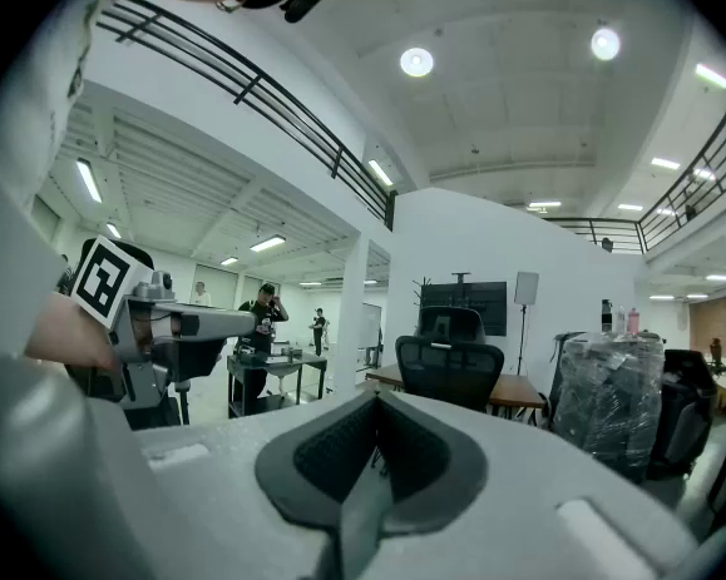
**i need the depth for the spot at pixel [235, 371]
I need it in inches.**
57.4

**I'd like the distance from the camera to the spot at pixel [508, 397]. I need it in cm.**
73.2

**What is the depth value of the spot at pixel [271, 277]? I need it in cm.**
632.5

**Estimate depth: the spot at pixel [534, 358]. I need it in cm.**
166.7

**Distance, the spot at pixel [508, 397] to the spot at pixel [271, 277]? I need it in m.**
6.919

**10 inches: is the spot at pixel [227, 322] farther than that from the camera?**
Nope

